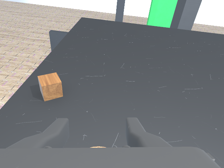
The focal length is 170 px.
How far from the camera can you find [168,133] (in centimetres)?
28.2

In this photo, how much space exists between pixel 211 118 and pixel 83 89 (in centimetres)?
25.3

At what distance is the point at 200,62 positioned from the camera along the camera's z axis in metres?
0.502

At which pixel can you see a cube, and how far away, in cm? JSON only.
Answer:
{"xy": [50, 86], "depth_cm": 30.5}

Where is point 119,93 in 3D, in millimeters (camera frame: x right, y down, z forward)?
(15, 19, 355)

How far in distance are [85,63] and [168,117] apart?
24.4cm

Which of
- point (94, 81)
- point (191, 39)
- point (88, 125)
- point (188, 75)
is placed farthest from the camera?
point (191, 39)

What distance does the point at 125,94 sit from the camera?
1.162 feet

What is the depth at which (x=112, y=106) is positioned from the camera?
321 mm

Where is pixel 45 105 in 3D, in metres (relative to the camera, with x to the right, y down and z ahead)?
(-0.121, 0.038, 0.309)

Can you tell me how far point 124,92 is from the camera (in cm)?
36.0

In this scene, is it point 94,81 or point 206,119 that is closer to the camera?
point 206,119

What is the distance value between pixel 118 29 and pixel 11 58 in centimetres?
201.0

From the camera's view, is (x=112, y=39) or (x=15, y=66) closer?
(x=112, y=39)

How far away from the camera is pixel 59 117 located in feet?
0.950

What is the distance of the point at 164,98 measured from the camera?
0.354 metres

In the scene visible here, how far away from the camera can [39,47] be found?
2.497 metres

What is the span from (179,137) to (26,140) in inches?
9.87
